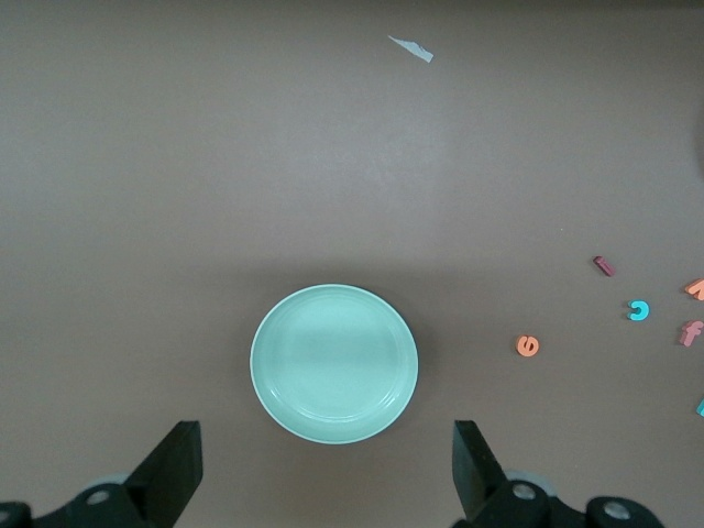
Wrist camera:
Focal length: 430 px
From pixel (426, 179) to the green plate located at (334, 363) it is 24.5 cm.
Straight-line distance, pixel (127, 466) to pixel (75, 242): 29.5 cm.
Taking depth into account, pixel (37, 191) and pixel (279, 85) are 31.5 cm apart.
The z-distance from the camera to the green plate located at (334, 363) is 52.1 cm.
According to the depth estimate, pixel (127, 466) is 55.0 cm from the camera.
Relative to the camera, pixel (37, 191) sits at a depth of 50.2 cm.
